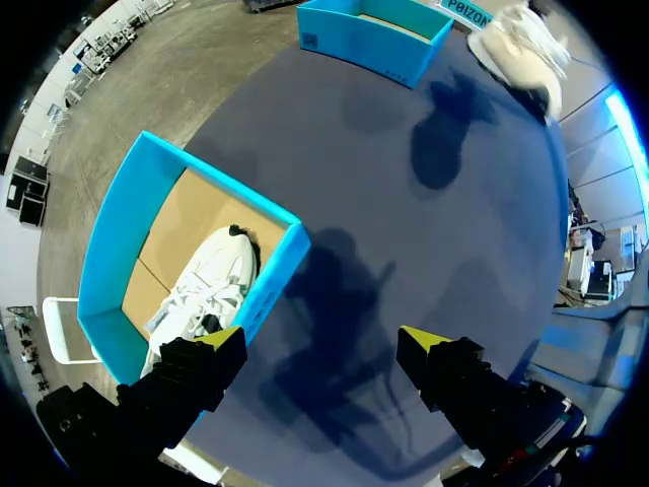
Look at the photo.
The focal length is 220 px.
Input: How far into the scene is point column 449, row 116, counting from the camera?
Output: Around 0.35 m
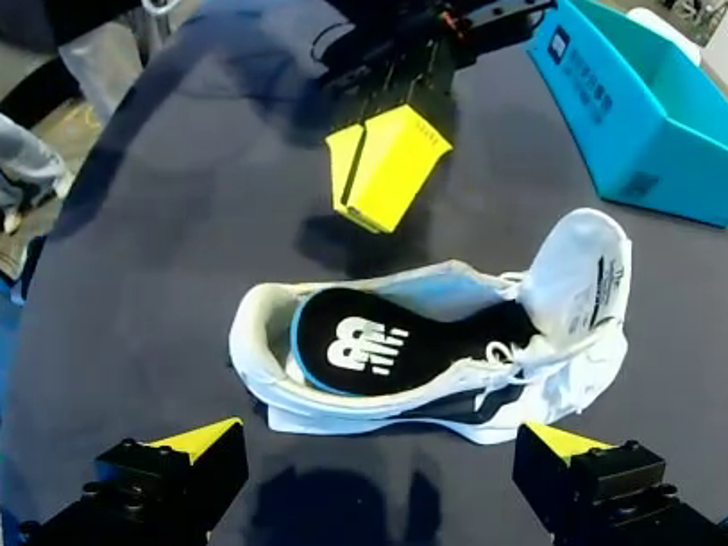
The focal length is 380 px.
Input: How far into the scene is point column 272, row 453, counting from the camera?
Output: Around 0.24 m
